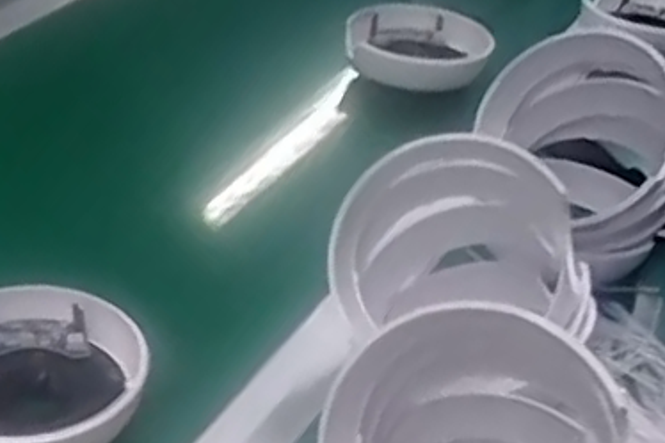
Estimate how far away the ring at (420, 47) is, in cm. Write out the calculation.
Endpoints: (345, 29), (494, 50)
Actual size ≈ 12.6 cm
Size in the image = √((494 - 345)² + (50 - 29)²) = 150 px
Focal length ≈ 990 px
Distance from the camera = focal length · actual size / size in the image = 990 · 12.6 / 150 = 83.2 cm
